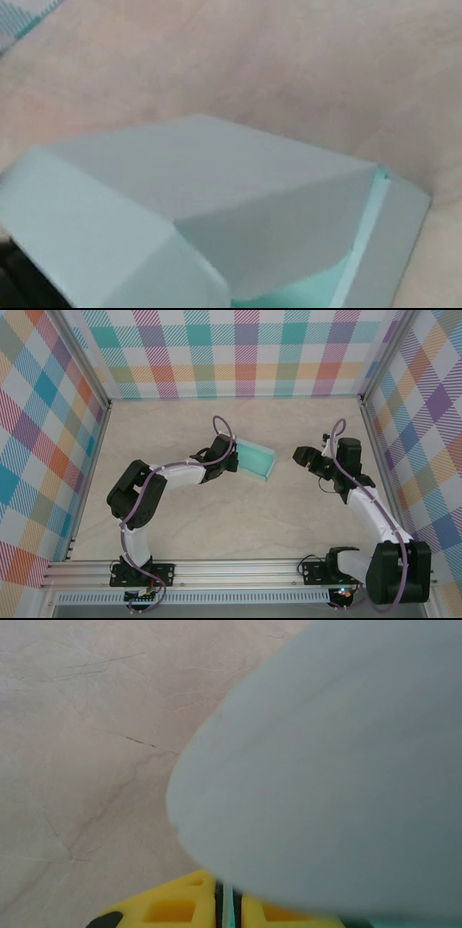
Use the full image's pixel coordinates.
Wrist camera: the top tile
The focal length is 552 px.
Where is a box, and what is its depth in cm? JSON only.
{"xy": [209, 216], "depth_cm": 18.2}
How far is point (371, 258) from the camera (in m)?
0.237
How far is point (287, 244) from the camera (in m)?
0.206
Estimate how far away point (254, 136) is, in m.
0.276
